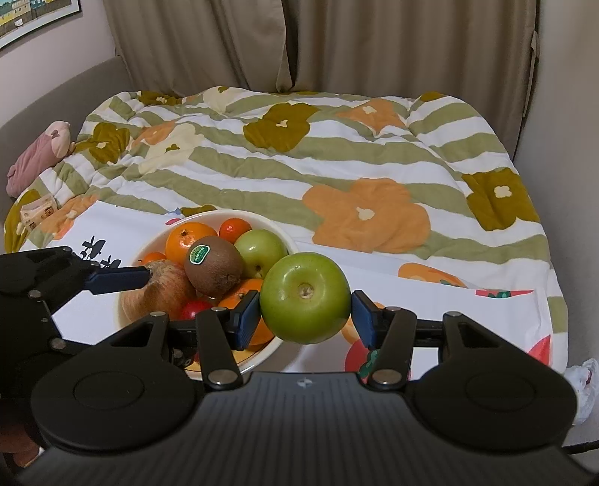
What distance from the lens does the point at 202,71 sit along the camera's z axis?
1.218 metres

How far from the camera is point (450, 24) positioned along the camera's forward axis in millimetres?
756

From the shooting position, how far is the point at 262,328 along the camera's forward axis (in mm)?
208

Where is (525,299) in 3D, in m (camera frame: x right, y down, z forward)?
(0.228, 0.072, 0.212)

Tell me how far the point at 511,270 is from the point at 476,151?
445mm

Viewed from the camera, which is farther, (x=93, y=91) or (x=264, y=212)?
(x=93, y=91)

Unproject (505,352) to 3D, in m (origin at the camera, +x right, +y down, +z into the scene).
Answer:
(0.055, 0.033, 0.056)

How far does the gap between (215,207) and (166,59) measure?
1.175 meters

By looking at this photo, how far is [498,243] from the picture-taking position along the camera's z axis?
476 millimetres

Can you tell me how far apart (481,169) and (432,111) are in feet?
0.940

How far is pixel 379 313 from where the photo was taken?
0.336ft

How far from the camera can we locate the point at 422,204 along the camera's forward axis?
22.50 inches

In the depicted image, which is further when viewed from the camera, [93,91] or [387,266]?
[93,91]

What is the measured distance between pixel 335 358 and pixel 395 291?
0.091m

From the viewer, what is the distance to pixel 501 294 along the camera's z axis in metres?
0.238

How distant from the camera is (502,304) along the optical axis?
0.752 ft

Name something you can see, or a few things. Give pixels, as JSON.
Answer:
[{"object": "white bowl", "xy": [120, 310]}]

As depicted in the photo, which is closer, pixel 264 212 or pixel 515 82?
pixel 264 212
